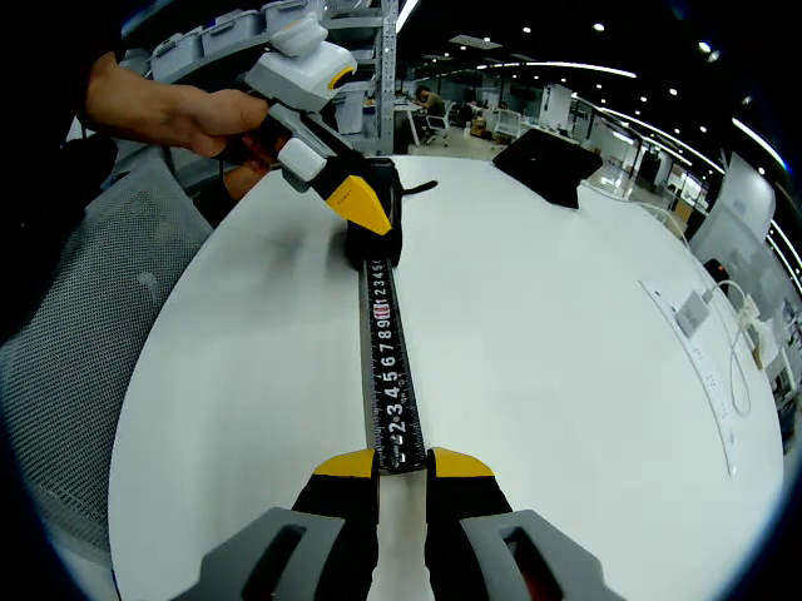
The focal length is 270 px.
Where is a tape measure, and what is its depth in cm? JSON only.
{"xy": [396, 432], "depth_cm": 11.4}
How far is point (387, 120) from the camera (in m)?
0.777
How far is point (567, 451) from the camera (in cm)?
12.8
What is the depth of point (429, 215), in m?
0.304
